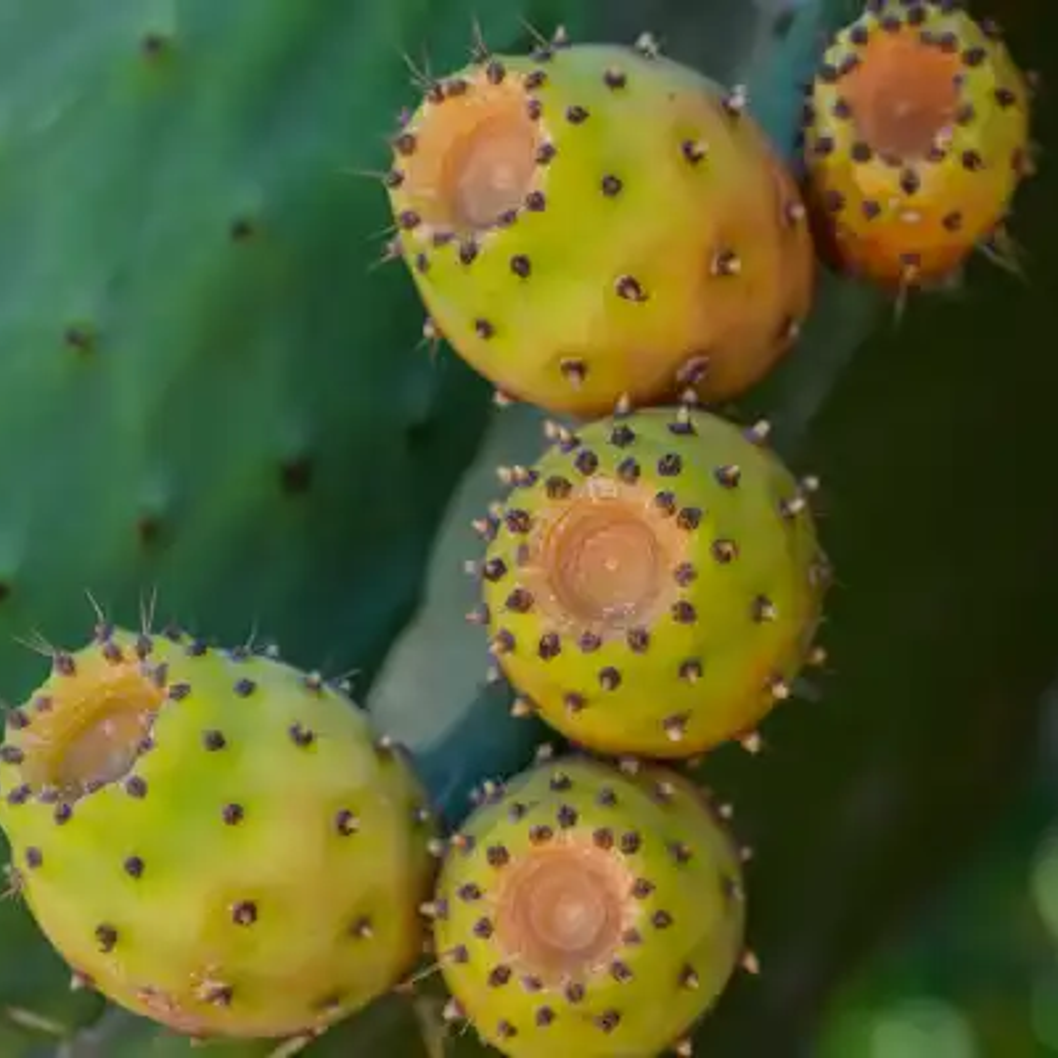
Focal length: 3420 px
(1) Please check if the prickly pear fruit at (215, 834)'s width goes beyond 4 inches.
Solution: no
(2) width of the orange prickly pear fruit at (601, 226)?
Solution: 2.0 inches
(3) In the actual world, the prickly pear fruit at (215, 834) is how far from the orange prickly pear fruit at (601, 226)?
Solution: 3.8 inches
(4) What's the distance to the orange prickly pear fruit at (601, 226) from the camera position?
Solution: 18.1 inches
